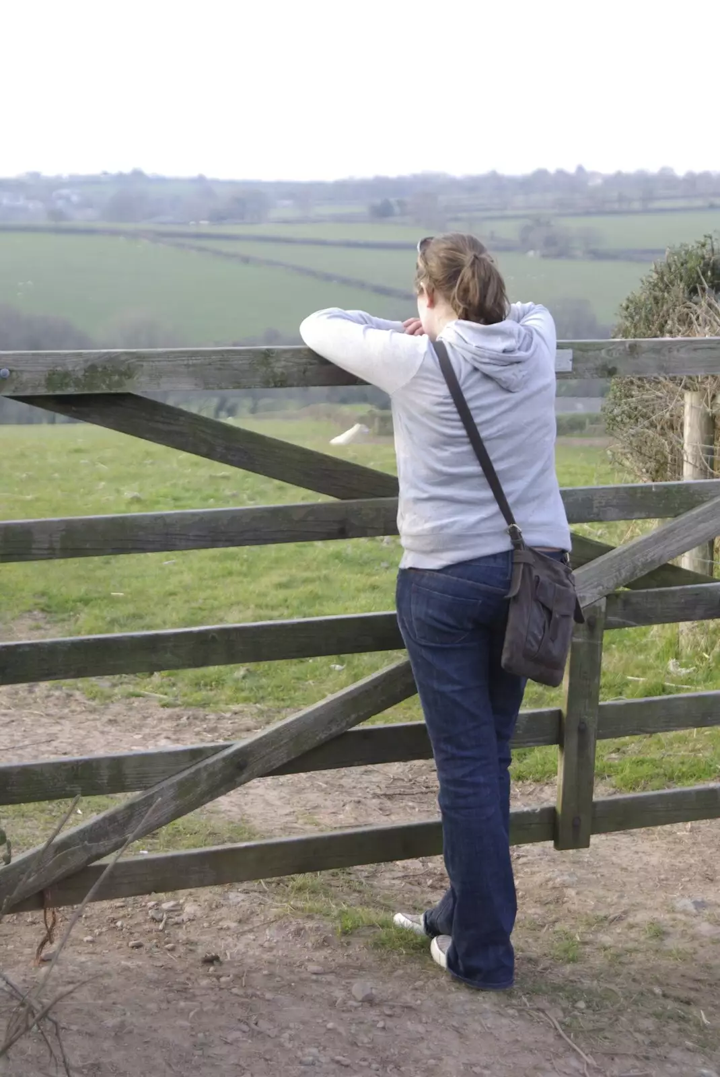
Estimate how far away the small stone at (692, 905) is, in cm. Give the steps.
Endpoints: (674, 902), (710, 906)
Real size ≈ 12.8 cm
Apparent size = √((710 - 674)² + (906 - 902)²) = 36 px
Focal length ≈ 1120 px
Depth = focal length × real size / apparent size = 1120 × 12.8 / 36 = 398.2 cm
